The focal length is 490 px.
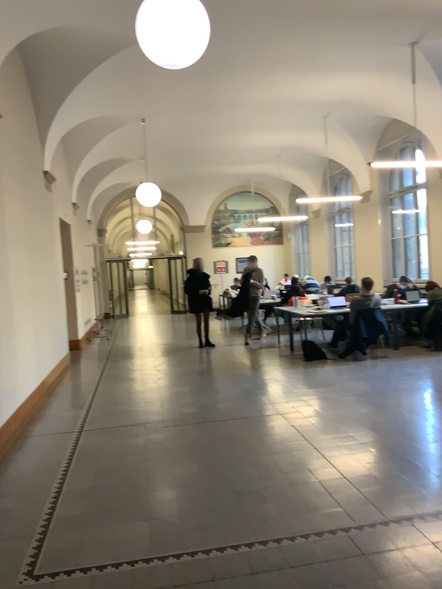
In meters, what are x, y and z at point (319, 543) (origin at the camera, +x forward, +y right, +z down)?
(2.67, 0.55, 1.39)

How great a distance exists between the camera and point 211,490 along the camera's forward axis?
3.37 metres

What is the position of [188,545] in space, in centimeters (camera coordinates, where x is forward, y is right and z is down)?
(272, -17, 143)

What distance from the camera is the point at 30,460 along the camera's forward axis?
4.08m

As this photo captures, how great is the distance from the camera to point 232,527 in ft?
9.47

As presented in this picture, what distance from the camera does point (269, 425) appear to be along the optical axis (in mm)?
4633

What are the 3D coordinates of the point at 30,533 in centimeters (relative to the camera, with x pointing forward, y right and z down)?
(293, -114, 147)

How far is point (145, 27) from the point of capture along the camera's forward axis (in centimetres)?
311

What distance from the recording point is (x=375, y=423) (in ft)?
14.8

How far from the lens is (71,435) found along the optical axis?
4.65 meters

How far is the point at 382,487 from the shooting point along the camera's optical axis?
328 cm

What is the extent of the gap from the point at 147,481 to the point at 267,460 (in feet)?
3.08

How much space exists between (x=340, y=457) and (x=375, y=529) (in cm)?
102

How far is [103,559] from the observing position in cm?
264

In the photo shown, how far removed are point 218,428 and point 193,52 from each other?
127 inches
